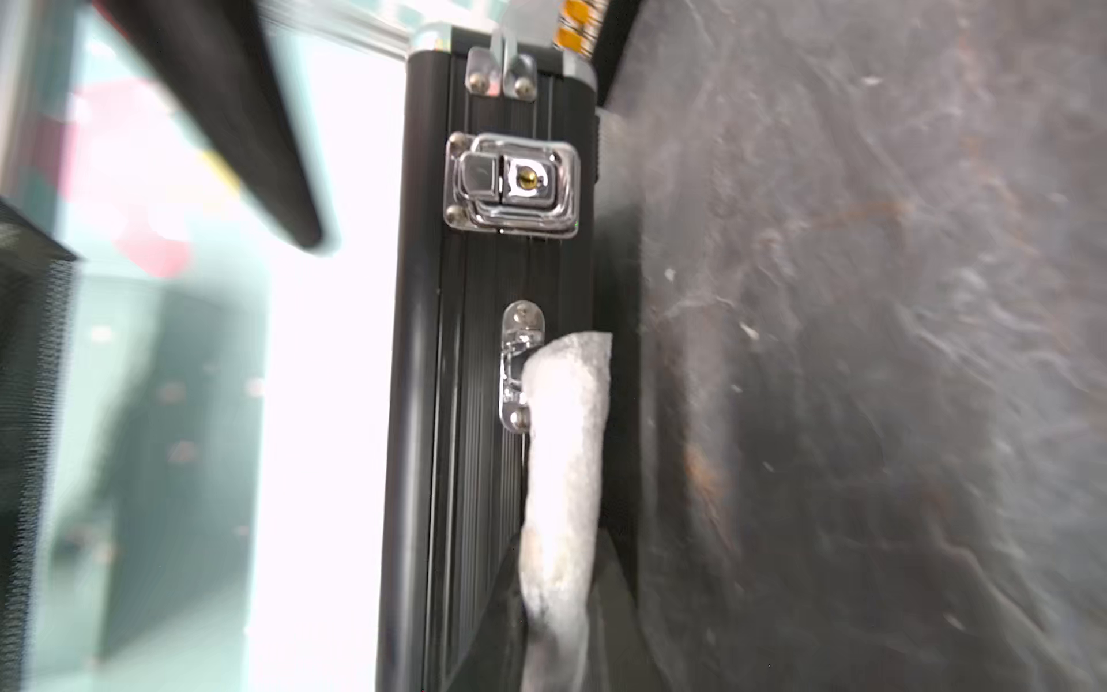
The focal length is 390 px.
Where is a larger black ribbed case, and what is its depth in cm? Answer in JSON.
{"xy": [455, 488], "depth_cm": 10.6}
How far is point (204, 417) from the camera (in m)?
0.404
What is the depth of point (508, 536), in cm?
10.8
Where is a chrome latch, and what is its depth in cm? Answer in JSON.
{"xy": [513, 179], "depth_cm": 11.2}
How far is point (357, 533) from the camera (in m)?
0.451
